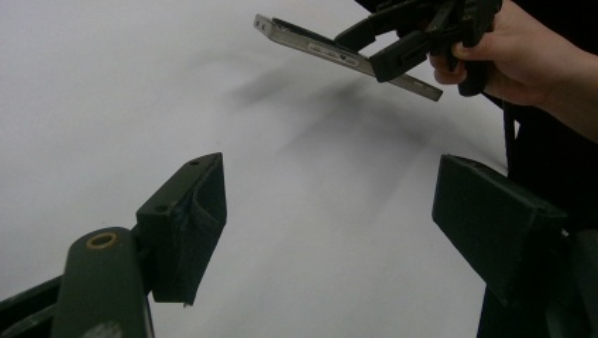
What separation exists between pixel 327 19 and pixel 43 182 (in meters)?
0.392

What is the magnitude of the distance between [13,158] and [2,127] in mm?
26

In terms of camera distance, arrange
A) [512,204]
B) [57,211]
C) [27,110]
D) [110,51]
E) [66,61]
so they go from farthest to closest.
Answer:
[110,51] → [66,61] → [27,110] → [57,211] → [512,204]

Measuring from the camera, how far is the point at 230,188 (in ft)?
0.748

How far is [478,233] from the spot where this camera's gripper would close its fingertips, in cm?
5.1

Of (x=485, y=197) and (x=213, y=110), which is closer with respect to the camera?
(x=485, y=197)

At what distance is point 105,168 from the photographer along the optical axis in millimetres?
201

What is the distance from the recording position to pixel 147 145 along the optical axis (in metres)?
0.222

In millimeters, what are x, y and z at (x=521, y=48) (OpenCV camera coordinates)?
(192, -105, 263)

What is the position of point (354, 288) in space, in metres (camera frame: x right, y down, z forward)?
(0.040, 0.086, 0.220)

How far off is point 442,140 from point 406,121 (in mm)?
50

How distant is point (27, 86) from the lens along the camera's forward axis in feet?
0.701

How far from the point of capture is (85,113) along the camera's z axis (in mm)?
218

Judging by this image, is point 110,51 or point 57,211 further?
point 110,51

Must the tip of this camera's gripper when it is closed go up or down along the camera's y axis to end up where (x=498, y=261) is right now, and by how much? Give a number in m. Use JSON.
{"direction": "down", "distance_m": 0.021}

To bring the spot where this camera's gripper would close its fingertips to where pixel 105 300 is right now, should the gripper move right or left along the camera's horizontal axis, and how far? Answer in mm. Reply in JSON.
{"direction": "left", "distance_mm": 42}

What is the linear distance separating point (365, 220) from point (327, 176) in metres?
0.049

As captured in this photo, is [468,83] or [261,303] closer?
[261,303]

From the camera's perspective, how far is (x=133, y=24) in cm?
28.8

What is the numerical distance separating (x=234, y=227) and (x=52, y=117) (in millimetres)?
145

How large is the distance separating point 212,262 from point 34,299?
0.454 feet

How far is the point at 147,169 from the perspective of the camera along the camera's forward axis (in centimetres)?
21.2

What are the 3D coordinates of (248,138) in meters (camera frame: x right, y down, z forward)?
(-0.043, -0.026, 0.261)

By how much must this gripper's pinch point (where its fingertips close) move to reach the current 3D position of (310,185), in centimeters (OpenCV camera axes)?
(0.0, 1.2, 14.6)

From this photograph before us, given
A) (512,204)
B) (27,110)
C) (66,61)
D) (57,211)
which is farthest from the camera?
(66,61)

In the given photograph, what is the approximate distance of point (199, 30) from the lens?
1.046ft

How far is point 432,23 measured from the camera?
8.93 inches
